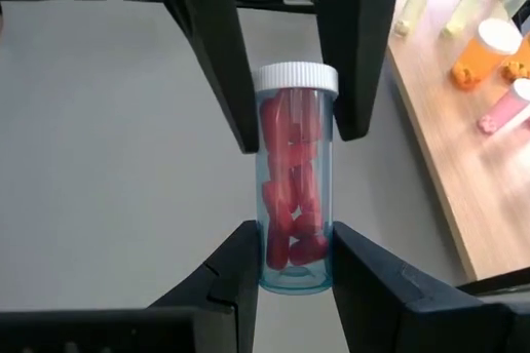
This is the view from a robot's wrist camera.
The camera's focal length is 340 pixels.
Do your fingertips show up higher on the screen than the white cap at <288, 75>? no
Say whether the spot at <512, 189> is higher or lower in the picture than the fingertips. higher
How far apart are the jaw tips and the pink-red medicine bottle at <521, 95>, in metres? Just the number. 0.324
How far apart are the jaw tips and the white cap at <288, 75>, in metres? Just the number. 0.051
